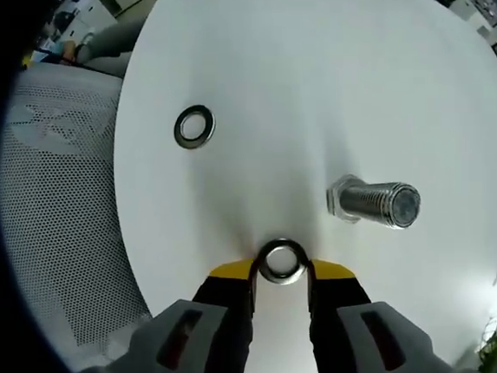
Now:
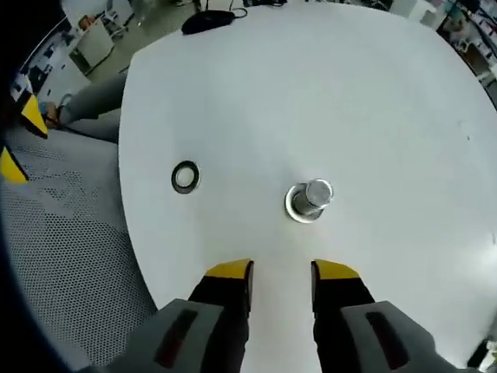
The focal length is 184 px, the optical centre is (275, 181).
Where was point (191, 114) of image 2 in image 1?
[217, 50]
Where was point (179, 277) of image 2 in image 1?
[166, 250]
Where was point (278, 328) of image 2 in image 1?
[270, 329]
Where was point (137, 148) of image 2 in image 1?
[143, 85]
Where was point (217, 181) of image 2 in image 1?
[234, 138]
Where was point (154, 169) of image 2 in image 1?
[157, 111]
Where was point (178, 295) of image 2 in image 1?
[161, 270]
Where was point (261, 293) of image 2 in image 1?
[261, 290]
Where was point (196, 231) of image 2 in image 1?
[195, 199]
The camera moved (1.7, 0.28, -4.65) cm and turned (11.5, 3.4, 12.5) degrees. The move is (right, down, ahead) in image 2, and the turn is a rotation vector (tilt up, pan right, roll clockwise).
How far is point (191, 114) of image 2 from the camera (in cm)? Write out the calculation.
In image 1: (217, 50)
Lens distortion: too large to triangulate
Depth by eye ≈ 20.2 cm
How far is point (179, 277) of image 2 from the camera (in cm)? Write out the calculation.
In image 1: (166, 250)
Lens distortion: too large to triangulate
Depth by eye ≈ 15.4 cm
